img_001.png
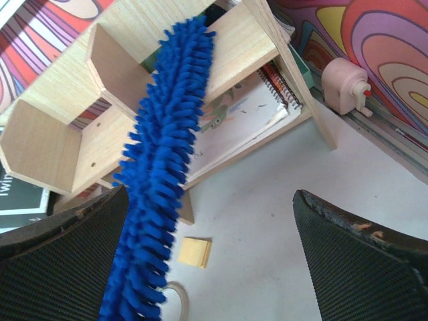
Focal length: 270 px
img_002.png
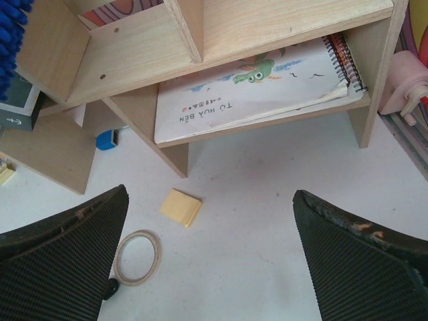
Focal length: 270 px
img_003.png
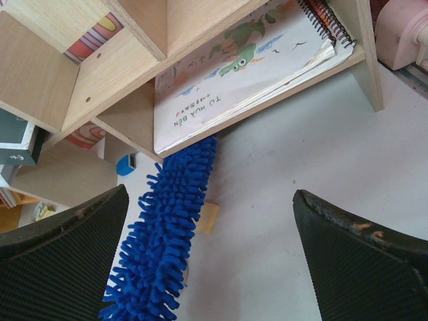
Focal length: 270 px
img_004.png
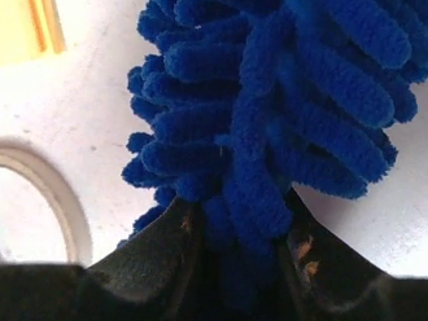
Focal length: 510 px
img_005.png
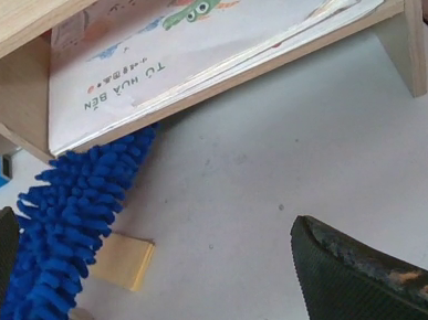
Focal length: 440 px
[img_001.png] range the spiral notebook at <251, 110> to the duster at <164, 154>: 20.9 cm
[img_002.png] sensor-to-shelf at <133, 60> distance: 32.6 cm
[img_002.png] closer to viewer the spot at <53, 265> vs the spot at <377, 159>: the spot at <53, 265>
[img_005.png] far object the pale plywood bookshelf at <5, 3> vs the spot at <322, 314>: the pale plywood bookshelf at <5, 3>
